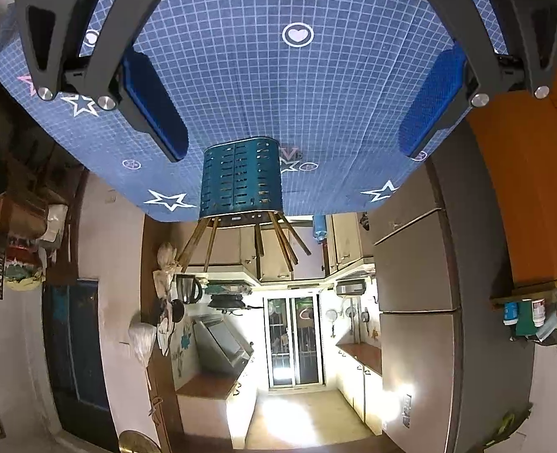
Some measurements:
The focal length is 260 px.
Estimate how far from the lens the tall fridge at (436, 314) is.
73.6 cm
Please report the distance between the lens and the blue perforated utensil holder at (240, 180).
42.9 cm
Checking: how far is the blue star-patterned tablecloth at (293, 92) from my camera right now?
34.1 cm
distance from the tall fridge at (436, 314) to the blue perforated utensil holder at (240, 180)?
78.6 cm
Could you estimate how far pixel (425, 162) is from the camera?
81.3 cm
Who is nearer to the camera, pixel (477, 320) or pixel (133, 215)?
Pixel (477, 320)
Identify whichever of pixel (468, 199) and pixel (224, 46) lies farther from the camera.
Pixel (468, 199)
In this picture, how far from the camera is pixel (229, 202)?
41.9 cm
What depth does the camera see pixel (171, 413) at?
125.0 cm
